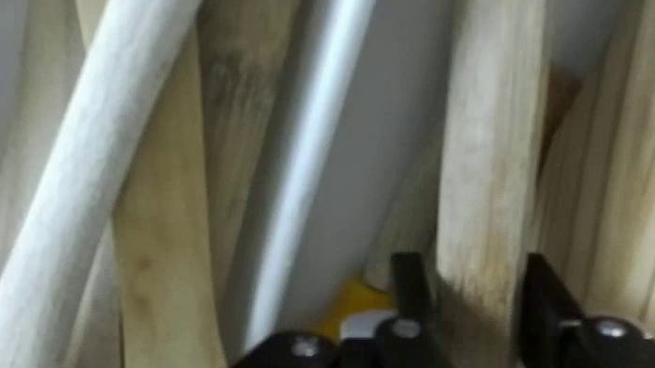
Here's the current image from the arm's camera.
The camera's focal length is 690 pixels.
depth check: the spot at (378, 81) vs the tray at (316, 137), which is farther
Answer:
spot at (378, 81)
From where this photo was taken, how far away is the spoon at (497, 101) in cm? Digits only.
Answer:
15.2
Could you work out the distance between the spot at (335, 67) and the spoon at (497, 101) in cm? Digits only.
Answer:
3.7
